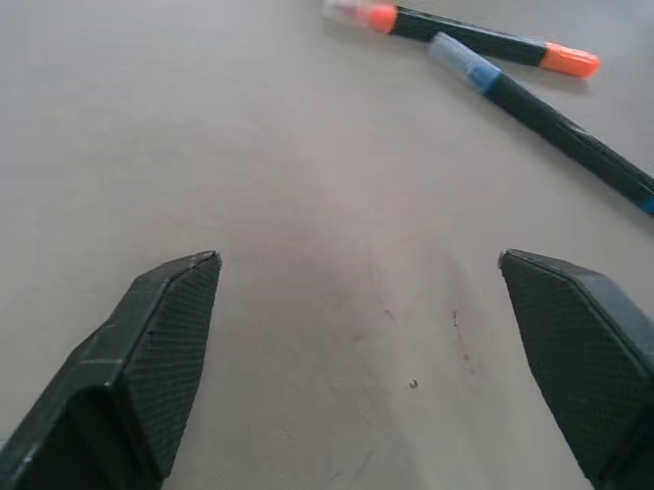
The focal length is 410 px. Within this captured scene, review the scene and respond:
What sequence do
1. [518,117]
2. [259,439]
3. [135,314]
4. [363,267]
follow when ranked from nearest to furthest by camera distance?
[135,314] < [259,439] < [363,267] < [518,117]

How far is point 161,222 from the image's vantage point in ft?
0.370

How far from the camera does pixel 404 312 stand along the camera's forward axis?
116 mm

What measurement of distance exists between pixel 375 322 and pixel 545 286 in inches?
1.85

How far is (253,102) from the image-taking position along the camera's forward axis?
0.141 meters

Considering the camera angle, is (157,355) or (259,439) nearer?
(157,355)

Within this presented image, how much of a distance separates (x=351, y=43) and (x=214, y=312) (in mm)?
131

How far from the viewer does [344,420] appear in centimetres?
9.8

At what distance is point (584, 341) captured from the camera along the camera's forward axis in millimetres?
67

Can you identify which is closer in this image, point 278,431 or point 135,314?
point 135,314

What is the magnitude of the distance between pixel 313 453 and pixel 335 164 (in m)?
0.088

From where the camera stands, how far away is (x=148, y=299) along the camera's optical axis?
0.068 metres

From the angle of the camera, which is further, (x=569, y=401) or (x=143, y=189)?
(x=143, y=189)

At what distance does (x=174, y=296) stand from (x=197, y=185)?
5.7 centimetres

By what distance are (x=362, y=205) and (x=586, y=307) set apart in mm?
76

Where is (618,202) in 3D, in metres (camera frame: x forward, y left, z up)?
(0.162, -0.119, 0.018)

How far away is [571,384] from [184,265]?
0.076 metres

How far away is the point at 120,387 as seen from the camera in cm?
5.6

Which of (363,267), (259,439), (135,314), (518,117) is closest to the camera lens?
(135,314)

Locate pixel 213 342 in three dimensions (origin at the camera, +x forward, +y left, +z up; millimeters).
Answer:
(98, 28, -23)

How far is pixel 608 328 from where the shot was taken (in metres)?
0.062

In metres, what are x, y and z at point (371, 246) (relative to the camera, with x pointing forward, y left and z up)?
(0.124, -0.014, 0.000)

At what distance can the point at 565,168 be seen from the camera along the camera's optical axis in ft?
0.543
